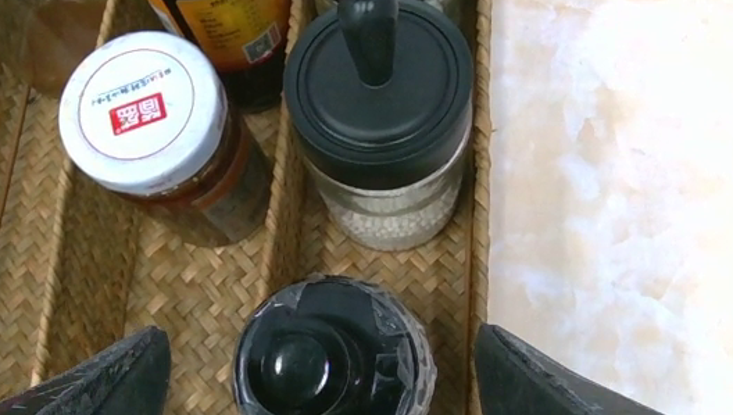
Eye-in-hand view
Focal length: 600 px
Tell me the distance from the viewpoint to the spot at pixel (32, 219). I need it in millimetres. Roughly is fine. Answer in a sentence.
The distance between the lens and the spot at pixel (32, 219) is 311 millimeters.
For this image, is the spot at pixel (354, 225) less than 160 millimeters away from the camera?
no
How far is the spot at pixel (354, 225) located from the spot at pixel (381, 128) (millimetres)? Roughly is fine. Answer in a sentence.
The spot at pixel (381, 128) lies at a distance from the spot at pixel (354, 225) of about 80 millimeters.
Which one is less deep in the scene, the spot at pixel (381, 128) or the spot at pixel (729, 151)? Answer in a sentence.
The nearer to the camera, of the spot at pixel (381, 128) and the spot at pixel (729, 151), is the spot at pixel (381, 128).
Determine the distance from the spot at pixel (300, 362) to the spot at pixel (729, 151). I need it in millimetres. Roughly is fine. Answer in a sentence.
The distance from the spot at pixel (300, 362) to the spot at pixel (729, 151) is 250 millimeters.
